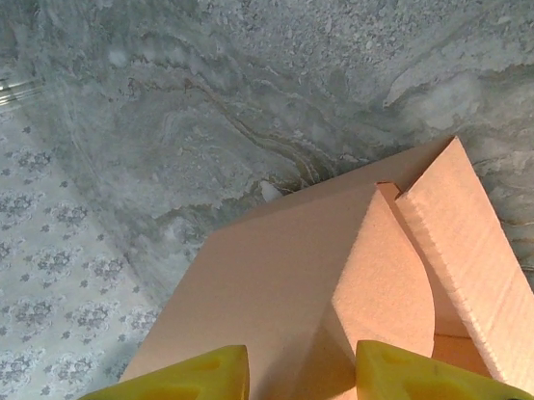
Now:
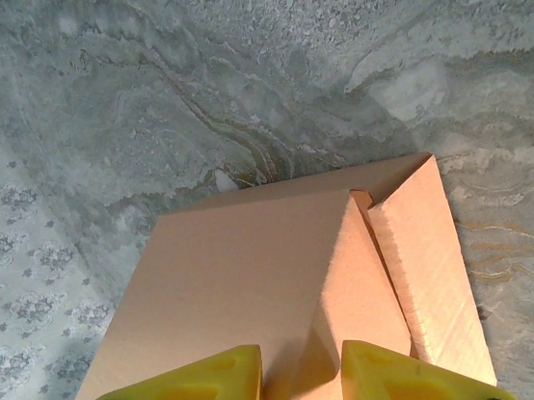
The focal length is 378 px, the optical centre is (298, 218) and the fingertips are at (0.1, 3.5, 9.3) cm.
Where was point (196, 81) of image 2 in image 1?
[240, 101]
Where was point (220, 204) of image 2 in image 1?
[263, 212]
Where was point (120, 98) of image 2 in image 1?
[168, 120]
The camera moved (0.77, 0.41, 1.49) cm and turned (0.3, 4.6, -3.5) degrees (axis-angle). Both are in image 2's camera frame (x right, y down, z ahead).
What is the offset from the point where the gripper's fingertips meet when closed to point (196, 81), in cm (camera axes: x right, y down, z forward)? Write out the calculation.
In image 1: (240, 101)
Lens distortion: small
Without the rotation = (240, 101) rotated by (-0.3, -4.6, 3.5) degrees = (216, 97)
Parallax in x = 216 - 196 = 20 px
Pixels from centre = 216 - 298 = -82 px
Depth = (focal length × move right - pixels from centre × move ahead) / parallax = (378 × 0.77 - (-82) × 1.49) / 20 = (291.06 - (-122.18)) / 20 = 413.24 / 20 = 20.7 cm
Right of the camera = (x - centre x) × depth / focal length = (196 - 298) × 20.7 / 378 = -5.6 cm
Down from the camera = (y - centre y) × depth / focal length = (81 - 218) × 20.7 / 378 = -7.5 cm
Offset = (right, down, depth) - fingertips = (-5.6, -7.5, 20.7) - (0.1, 3.5, 9.3) = (-5.7, -11.0, 11.4) cm
Is that point where the fingertips would close? no
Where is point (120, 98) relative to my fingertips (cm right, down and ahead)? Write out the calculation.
In image 1: (168, 120)
Lens distortion: small
Without the rotation = (168, 120) rotated by (-0.3, -4.6, 3.5) degrees = (140, 110)
Parallax in x = 140 - 120 = 20 px
Pixels from centre = 140 - 298 = -158 px
Depth = (focal length × move right - pixels from centre × move ahead) / parallax = (378 × 0.77 - (-158) × 1.49) / 20 = (291.06 - (-235.42)) / 20 = 526.48 / 20 = 26.3 cm
Right of the camera = (x - centre x) × depth / focal length = (120 - 298) × 26.3 / 378 = -12.4 cm
Down from the camera = (y - centre y) × depth / focal length = (98 - 218) × 26.3 / 378 = -8.3 cm
Offset = (right, down, depth) - fingertips = (-12.4, -8.3, 26.3) - (0.1, 3.5, 9.3) = (-12.5, -11.8, 17.0) cm
Is that point where the fingertips would close? no
